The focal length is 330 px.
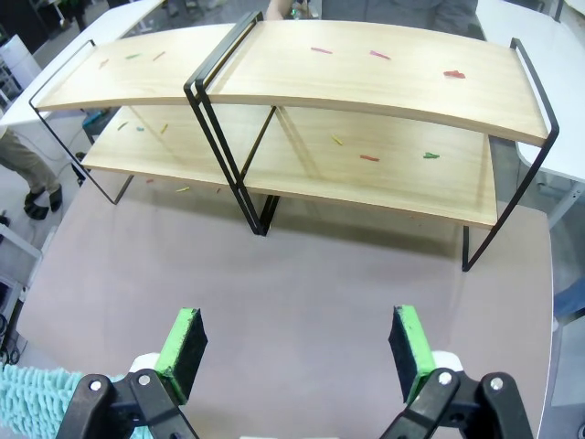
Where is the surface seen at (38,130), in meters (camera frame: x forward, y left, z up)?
(2.560, 2.586, 0.971)

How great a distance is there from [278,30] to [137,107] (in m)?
0.44

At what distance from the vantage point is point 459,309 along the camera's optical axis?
0.52m

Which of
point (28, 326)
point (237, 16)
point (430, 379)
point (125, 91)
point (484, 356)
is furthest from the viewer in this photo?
point (237, 16)

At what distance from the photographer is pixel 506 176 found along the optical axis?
139.8 cm

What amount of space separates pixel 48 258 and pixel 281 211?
0.64 meters

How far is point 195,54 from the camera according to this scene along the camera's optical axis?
424 mm

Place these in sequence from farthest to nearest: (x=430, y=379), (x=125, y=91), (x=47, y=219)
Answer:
(x=47, y=219) > (x=125, y=91) > (x=430, y=379)

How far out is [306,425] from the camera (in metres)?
0.47

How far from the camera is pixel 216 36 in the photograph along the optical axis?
0.45 m

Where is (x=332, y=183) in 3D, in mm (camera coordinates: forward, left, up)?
(493, -59, 64)

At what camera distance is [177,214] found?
0.71 metres

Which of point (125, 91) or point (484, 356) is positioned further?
point (484, 356)

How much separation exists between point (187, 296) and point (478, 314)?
0.54 metres

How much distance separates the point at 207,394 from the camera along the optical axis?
511 mm

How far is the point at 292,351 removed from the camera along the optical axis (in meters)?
0.53

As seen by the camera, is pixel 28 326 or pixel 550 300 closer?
pixel 550 300

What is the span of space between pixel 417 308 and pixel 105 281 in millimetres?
646

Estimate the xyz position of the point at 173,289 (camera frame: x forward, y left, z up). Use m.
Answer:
(0.622, 0.238, -0.127)

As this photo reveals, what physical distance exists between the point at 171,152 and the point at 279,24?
0.31m

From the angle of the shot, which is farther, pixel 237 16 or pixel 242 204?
pixel 237 16

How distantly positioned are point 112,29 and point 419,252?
1.78 m

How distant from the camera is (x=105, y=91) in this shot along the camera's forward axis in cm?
42.4
